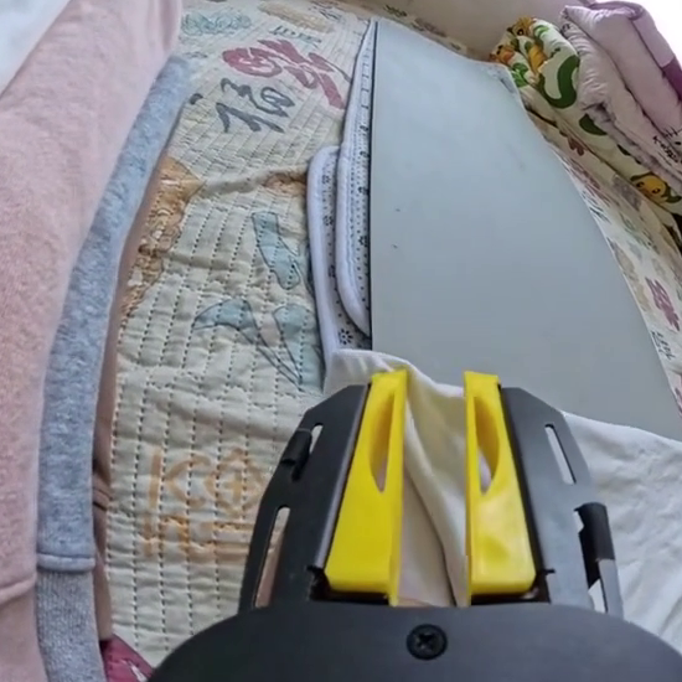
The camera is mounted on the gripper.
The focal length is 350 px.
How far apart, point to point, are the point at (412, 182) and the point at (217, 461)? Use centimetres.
32.6 cm
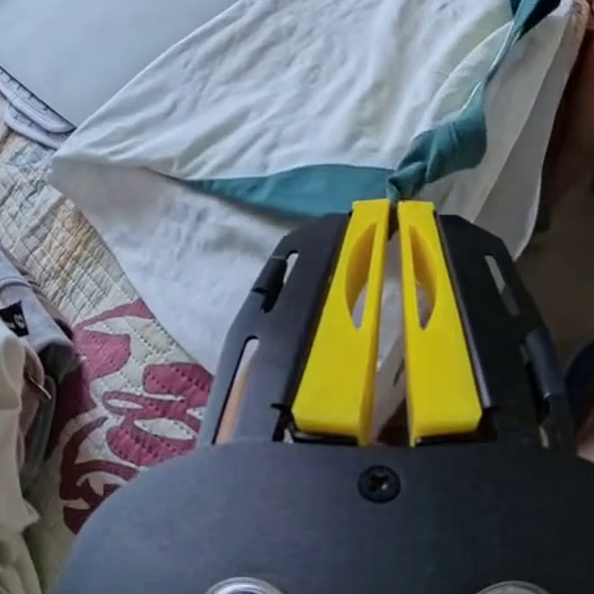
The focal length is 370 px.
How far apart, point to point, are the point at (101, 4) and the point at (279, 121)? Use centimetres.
54.5 cm
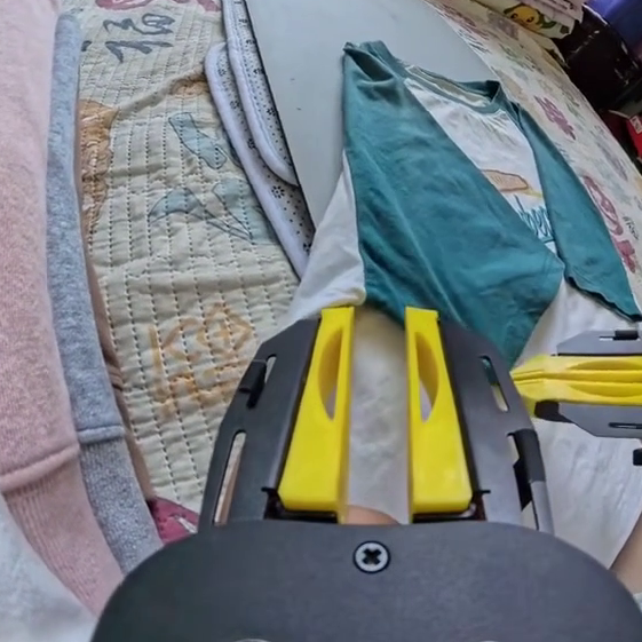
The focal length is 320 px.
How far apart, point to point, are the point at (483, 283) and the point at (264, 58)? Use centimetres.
33.2 cm
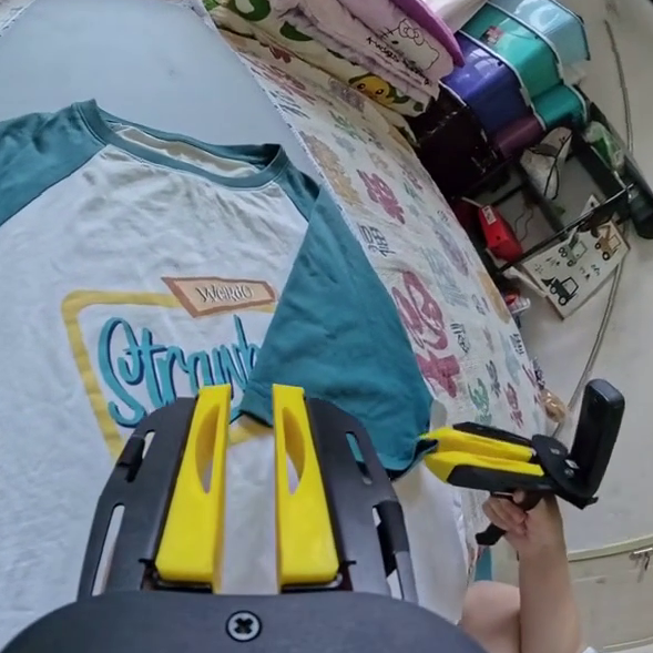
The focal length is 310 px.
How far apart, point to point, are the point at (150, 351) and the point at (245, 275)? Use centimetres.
11.9 cm
